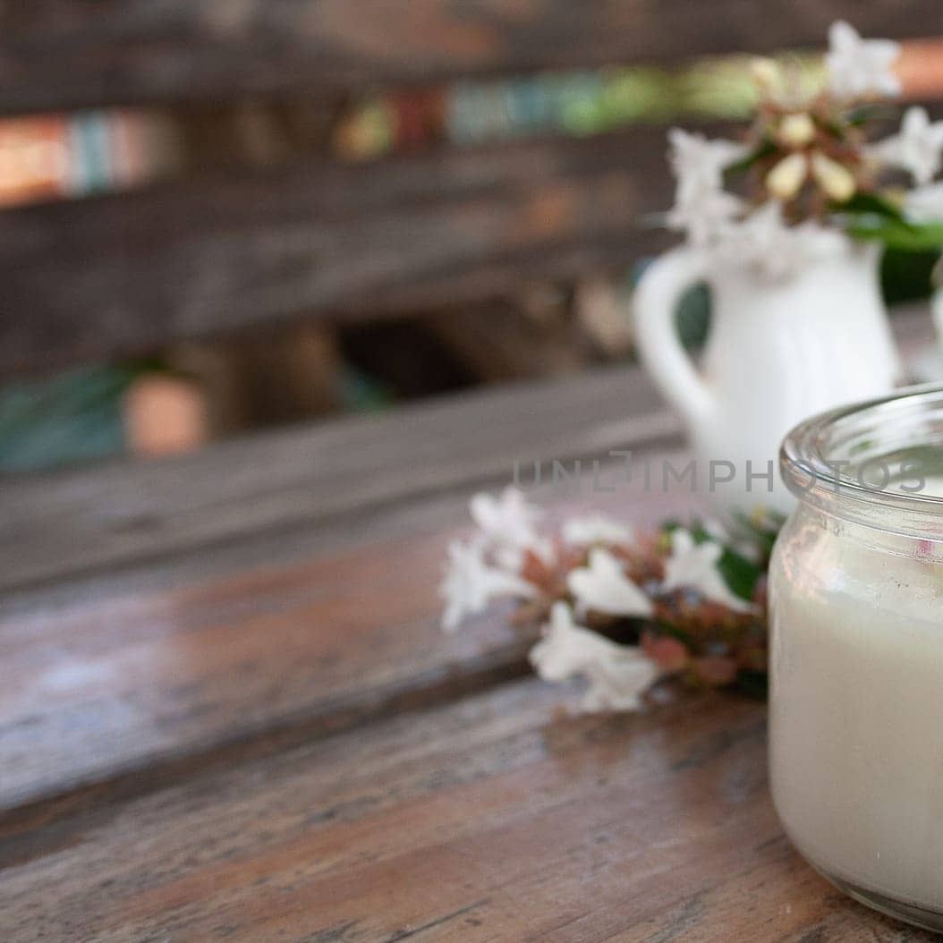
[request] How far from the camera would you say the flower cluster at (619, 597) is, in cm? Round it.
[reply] 40 centimetres
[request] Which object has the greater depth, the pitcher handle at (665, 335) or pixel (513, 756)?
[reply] the pitcher handle at (665, 335)
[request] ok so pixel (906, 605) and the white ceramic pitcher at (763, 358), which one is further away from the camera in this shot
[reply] the white ceramic pitcher at (763, 358)
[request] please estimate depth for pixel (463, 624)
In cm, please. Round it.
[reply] 44 centimetres
